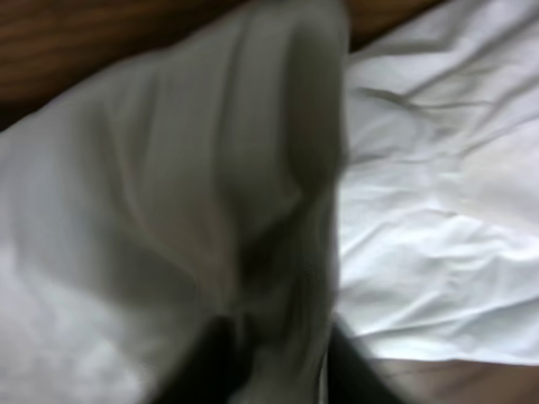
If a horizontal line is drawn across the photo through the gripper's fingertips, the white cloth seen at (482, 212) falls above it.
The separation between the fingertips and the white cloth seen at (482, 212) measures 15.8 centimetres.
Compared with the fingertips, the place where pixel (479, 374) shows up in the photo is lower.
